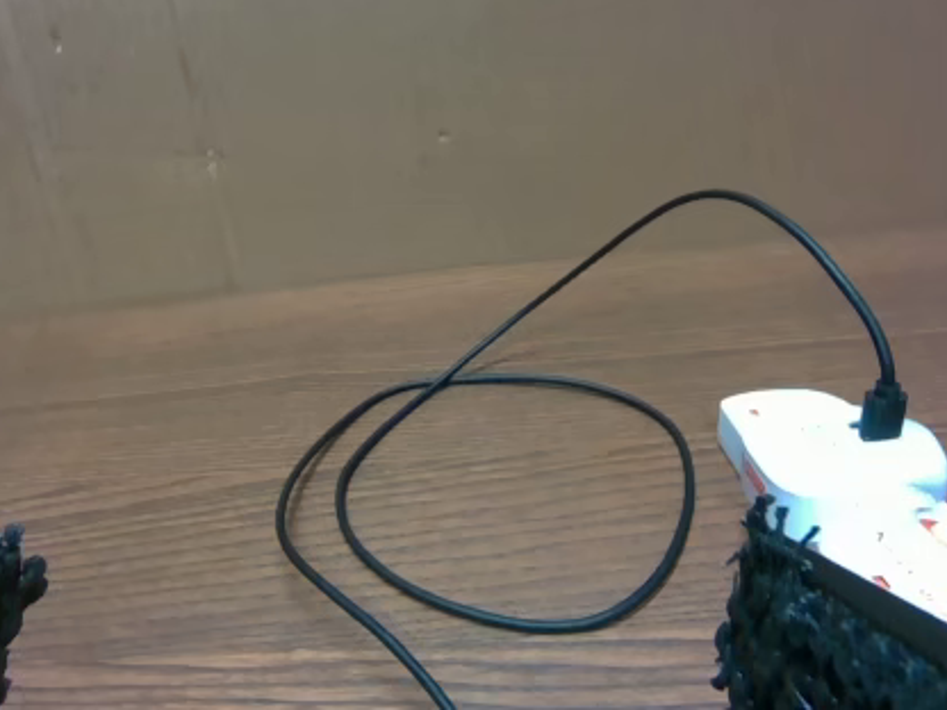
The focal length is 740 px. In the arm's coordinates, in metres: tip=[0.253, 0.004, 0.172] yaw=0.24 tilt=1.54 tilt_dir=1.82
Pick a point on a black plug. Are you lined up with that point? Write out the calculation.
Black plug: pixel (882, 415)
Where the gripper would land if it went straight down: below the image
Offset right in the image ~ 0.176 m
Offset up in the image ~ 0.165 m
Image right, in the arm's axes = (cos(yaw), sin(yaw)) = (cos(0.24), sin(0.24)) = (0.971, 0.238)
Image up, in the arm's axes = (-sin(yaw), cos(yaw)) = (-0.238, 0.971)
Move = offset right * image right + offset up * image up = 0.176 * (0.971, 0.238) + 0.165 * (-0.238, 0.971) = (0.132, 0.202) m
Target = tip + move = (0.253, 0.004) + (0.132, 0.202) = (0.385, 0.206) m
Distance to move = sqrt(0.132**2 + 0.202**2) = 0.241 m
Lined up (within 0.02 m)? 0.241 >= 0.02, so no
